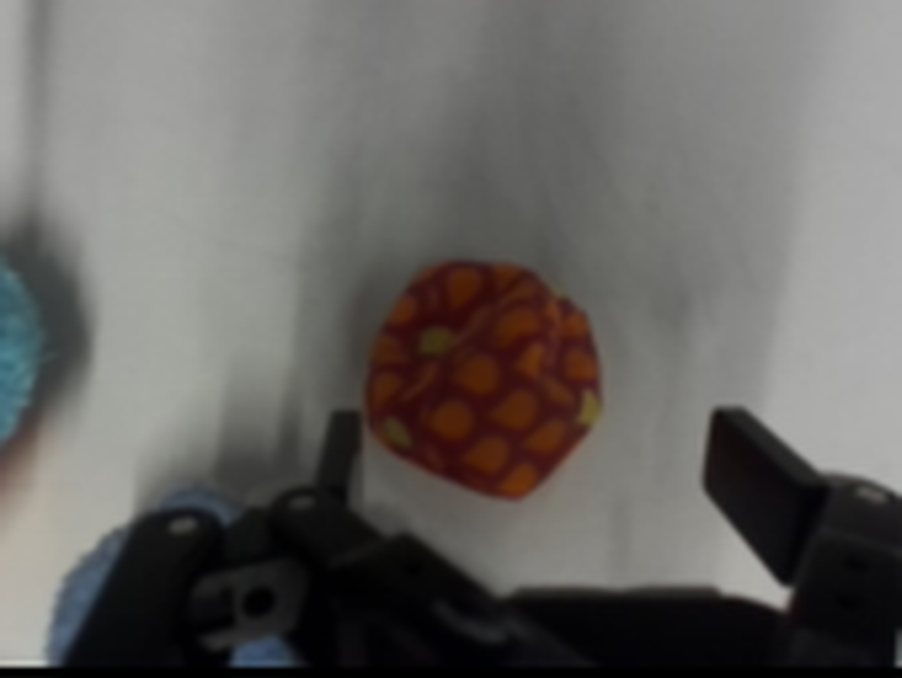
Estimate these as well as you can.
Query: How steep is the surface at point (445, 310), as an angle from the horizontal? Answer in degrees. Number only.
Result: 29
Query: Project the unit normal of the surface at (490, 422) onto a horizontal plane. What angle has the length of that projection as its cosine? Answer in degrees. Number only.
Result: 83
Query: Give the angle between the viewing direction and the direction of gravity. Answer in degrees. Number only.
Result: 7
